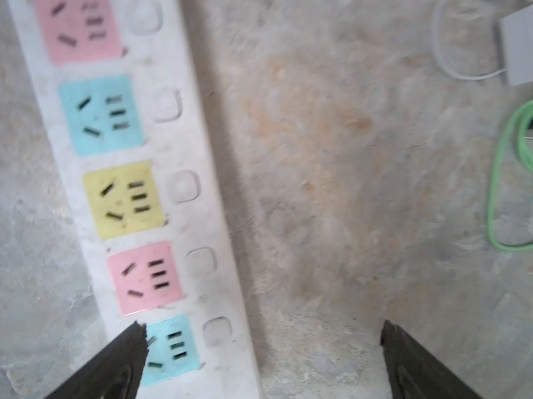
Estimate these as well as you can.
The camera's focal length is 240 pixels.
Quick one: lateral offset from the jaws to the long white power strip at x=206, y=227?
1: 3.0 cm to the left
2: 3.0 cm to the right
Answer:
1: 3.0 cm to the left
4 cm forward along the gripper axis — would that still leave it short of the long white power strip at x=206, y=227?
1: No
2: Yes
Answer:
2: Yes
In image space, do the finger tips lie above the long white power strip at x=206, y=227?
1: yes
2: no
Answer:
2: no
